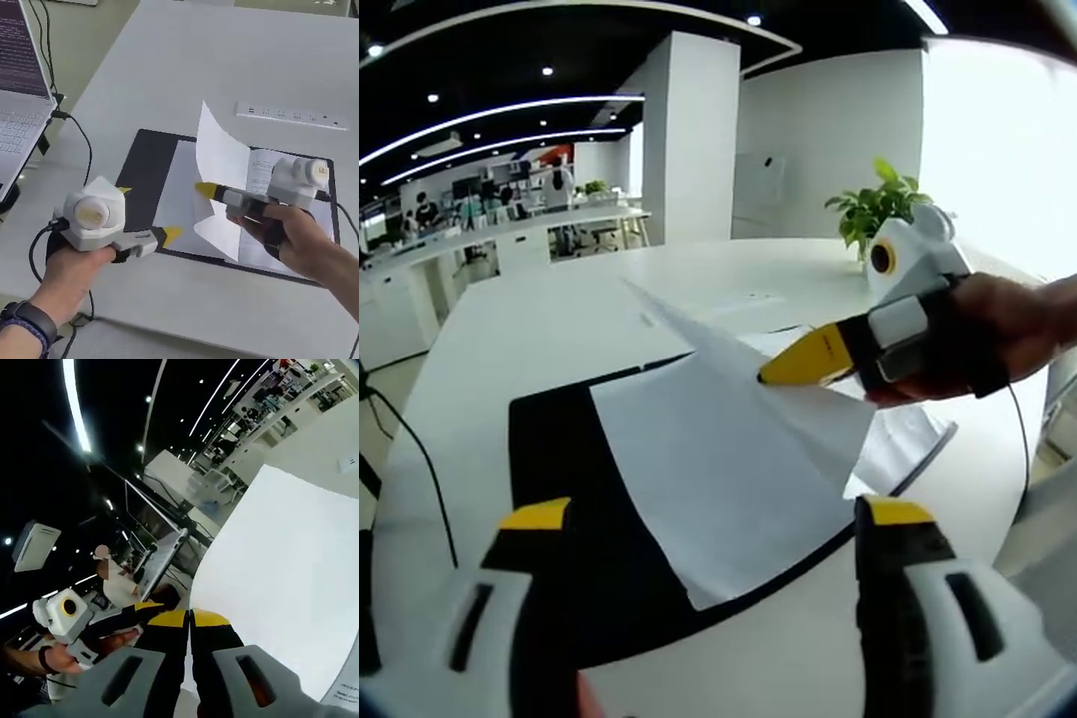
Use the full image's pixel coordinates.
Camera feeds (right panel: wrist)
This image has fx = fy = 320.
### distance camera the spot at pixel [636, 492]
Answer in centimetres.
25

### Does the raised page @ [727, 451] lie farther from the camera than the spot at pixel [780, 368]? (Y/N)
Y

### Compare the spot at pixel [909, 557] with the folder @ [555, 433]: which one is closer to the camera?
spot at pixel [909, 557]

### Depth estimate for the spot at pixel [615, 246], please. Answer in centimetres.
381

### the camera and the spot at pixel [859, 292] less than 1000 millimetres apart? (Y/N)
Y

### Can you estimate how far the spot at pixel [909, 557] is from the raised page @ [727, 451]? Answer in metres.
0.24

